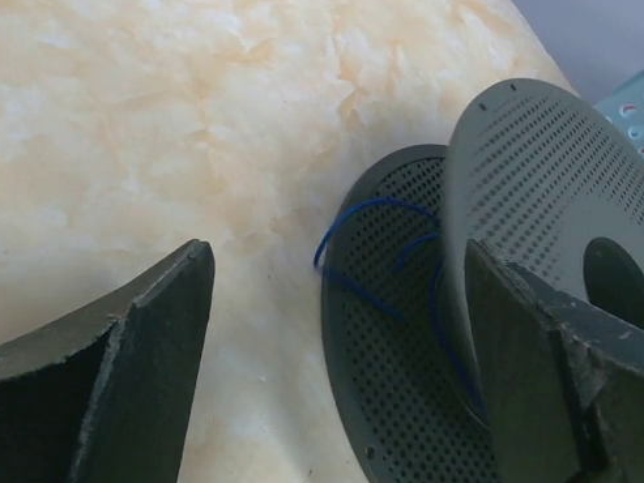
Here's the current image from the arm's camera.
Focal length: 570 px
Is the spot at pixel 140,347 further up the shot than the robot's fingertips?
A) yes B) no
B
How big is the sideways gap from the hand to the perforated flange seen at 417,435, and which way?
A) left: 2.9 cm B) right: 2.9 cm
B
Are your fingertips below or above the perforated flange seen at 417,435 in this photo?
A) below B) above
B
